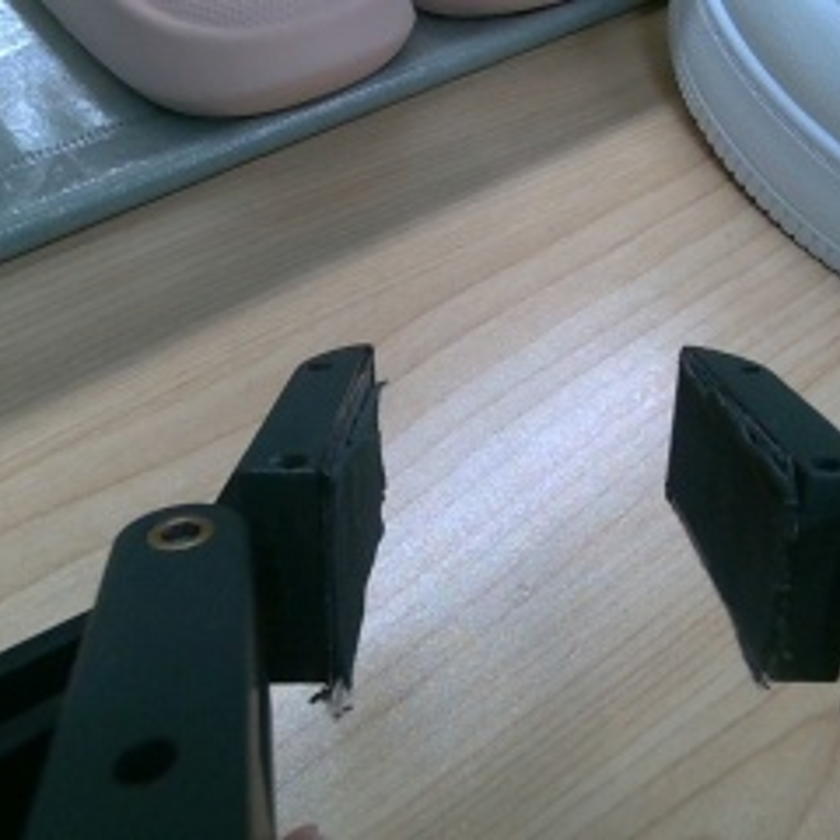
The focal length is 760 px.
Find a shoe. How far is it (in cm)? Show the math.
Pixel: (215, 57)
Opposite edges: (96, 57), (390, 57)
Apparent size = 390 - 96 = 294 px
Real size ≈ 8.0 cm
Depth = focal length · real size / apparent size = 760 · 8.0 / 294 = 20.7 cm
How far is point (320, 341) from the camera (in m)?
0.19
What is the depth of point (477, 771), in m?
0.14
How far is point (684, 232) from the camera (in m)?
0.22
